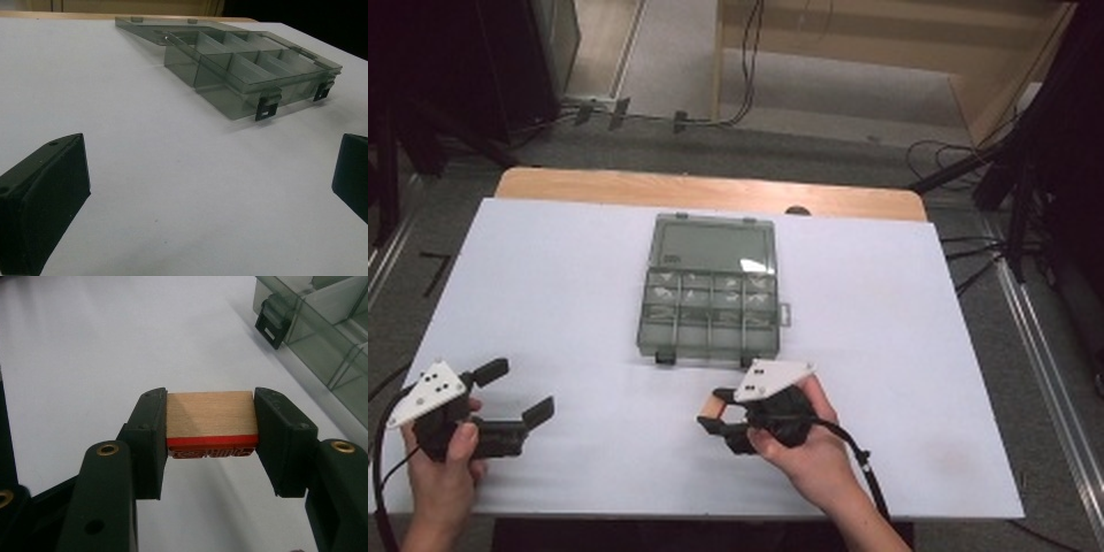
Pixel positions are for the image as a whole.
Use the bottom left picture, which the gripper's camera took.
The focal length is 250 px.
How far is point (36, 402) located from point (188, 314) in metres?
0.14

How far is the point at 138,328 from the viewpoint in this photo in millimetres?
212

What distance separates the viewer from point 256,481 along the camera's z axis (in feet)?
0.47

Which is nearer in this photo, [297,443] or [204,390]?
[297,443]

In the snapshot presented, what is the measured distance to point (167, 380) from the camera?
0.602ft

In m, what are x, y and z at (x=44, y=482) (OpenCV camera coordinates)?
(-0.086, 0.042, 0.156)

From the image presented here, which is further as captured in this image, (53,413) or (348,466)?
(53,413)

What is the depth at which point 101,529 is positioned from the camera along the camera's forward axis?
4.5 centimetres

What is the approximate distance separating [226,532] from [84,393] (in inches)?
5.25

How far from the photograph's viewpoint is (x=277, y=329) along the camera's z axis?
17.3 cm

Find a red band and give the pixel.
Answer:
(212, 440)

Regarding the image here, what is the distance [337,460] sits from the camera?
62 mm

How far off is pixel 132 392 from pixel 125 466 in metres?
0.12

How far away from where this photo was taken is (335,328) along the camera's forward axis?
5.44 inches

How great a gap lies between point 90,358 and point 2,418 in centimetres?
16.5

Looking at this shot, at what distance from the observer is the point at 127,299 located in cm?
23.2

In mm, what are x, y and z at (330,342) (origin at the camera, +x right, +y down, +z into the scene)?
(87, -43, 144)

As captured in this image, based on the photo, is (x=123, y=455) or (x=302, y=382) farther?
(x=302, y=382)
